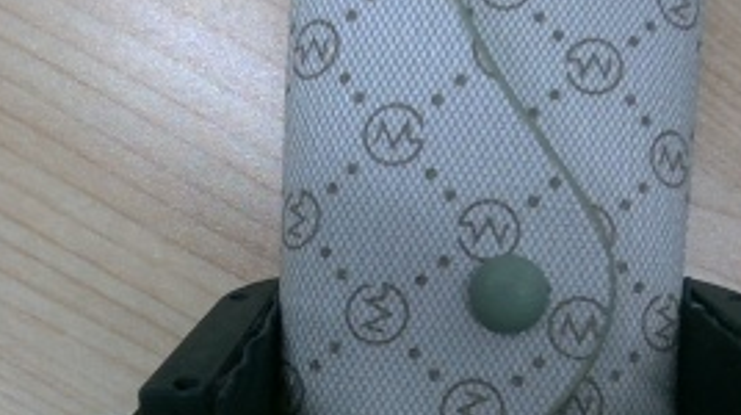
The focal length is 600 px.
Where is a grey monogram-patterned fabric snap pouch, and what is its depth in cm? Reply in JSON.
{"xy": [485, 266], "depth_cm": 7.3}
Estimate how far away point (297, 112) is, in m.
0.077
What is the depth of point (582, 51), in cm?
7.5
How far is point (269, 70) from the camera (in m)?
0.107
